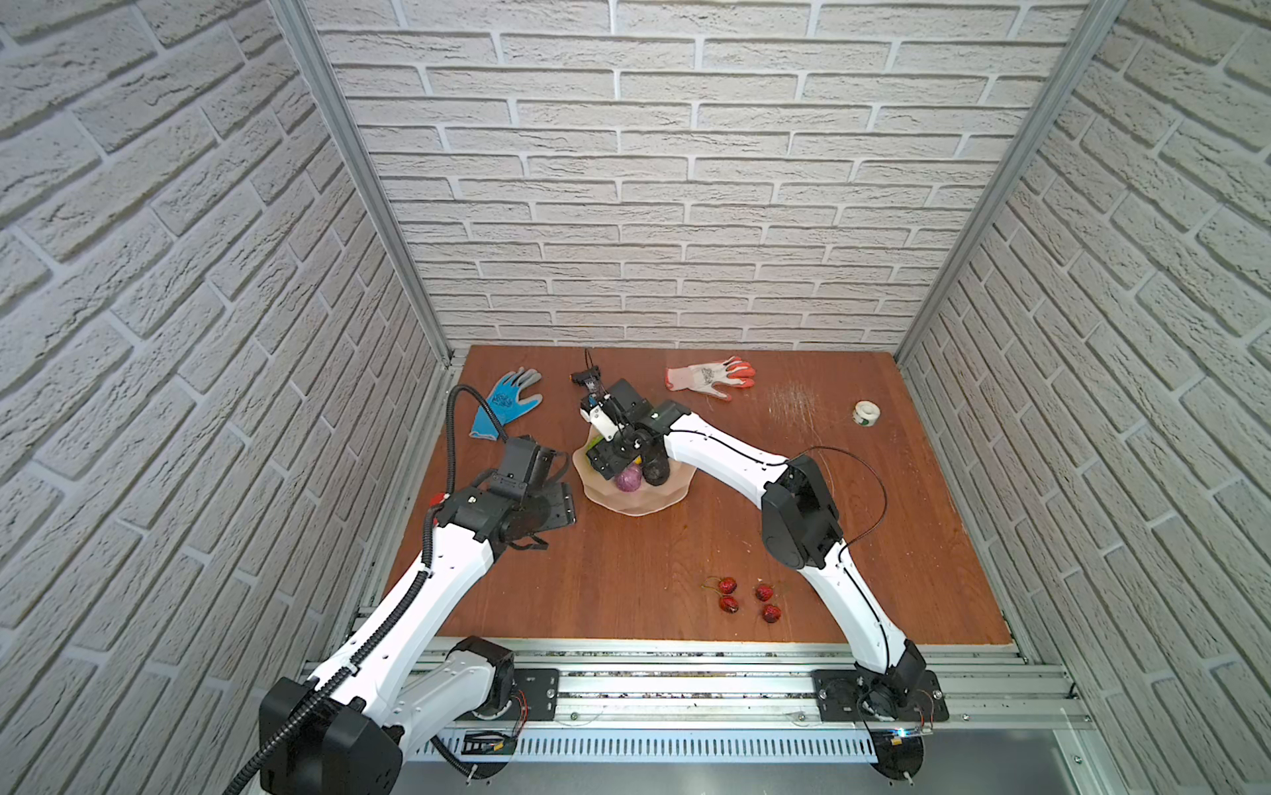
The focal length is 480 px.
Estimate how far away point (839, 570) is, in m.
0.629
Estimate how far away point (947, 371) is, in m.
1.110
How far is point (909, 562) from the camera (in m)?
0.909
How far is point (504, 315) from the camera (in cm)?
118.8
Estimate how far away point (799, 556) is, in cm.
60.0
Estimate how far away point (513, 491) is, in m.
0.601
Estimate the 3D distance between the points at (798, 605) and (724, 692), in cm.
19.6
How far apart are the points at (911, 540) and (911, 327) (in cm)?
55.4
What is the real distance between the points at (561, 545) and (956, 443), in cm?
89.2
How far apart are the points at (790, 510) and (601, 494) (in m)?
0.453
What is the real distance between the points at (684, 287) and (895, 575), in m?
0.744
